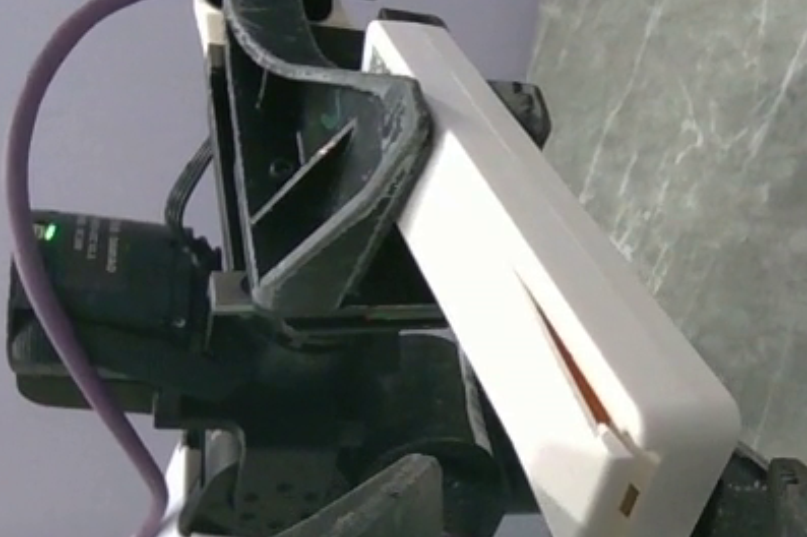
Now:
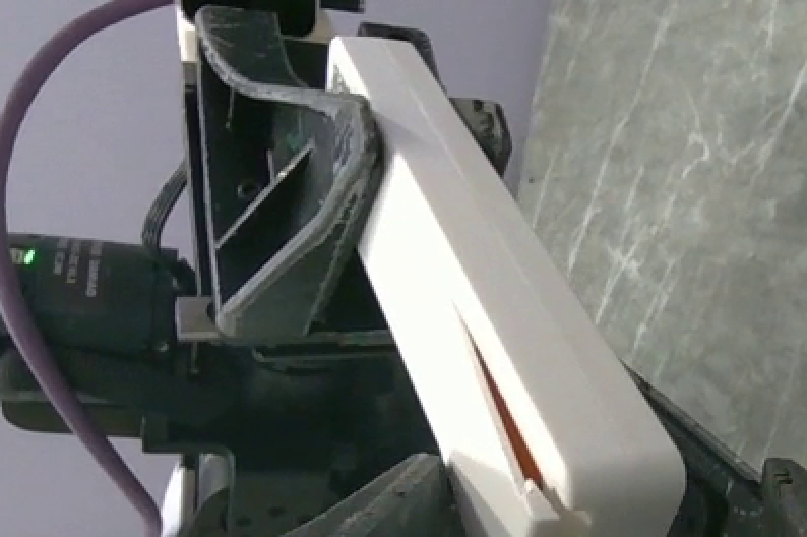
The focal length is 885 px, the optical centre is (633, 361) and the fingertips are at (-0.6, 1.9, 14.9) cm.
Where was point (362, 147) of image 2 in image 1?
[415, 124]
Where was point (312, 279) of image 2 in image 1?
[351, 253]
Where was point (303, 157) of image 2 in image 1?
[344, 135]
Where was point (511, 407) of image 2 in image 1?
[578, 359]
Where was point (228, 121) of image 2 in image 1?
[258, 101]
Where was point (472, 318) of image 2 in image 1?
[534, 280]
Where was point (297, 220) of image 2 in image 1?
[337, 196]
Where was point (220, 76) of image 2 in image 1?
[253, 57]
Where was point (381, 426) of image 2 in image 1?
[384, 406]
